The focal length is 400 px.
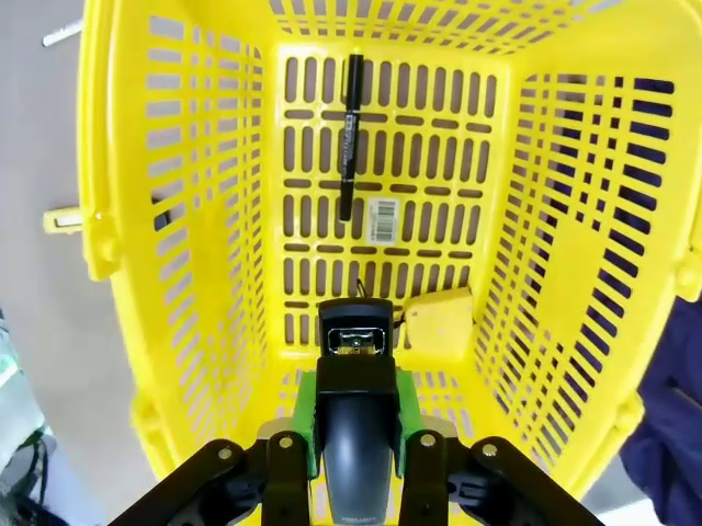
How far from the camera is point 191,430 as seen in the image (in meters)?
0.188

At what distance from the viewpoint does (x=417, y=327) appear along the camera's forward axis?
0.285 m

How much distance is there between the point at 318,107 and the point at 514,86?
0.420ft

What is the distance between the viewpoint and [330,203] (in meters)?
0.265

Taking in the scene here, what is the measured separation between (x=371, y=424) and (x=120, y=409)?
0.357m

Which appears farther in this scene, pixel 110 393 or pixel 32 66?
pixel 110 393

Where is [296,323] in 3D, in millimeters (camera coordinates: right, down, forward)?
(-34, 37, 302)

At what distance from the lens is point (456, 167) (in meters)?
0.251

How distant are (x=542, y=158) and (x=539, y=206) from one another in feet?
0.094

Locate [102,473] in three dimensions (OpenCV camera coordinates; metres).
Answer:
(-0.308, 0.256, 0.407)

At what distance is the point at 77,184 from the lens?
0.270 m

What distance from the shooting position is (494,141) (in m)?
0.243

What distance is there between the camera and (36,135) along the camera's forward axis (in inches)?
9.89

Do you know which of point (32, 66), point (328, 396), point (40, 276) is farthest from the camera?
point (40, 276)

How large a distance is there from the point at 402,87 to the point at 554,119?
95 mm

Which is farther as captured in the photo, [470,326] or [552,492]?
[470,326]

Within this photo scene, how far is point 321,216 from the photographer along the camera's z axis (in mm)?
269

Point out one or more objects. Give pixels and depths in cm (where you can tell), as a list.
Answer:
- black stapler (353, 416): 11.8 cm
- pen (349, 136): 23.8 cm
- yellow basket (166, 219)
